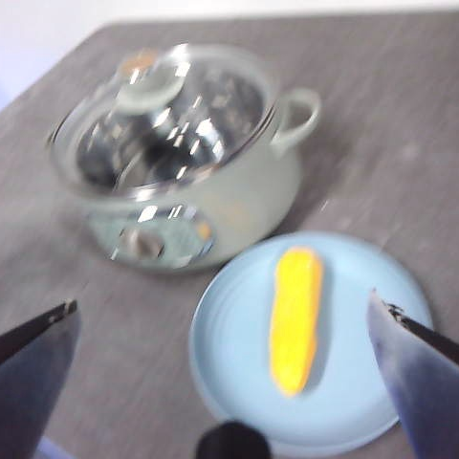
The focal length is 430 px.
To bring the steamer at <201, 183> into the middle of the view after focusing on the corn at <295, 318>, should I tell the operator to pan left or right?
a. left
b. right
Answer: a.
Rotate the picture 270 degrees clockwise. Does the steamer at <201, 183> end up below or above the corn at <295, 318>?
a. above
b. below
Answer: b.
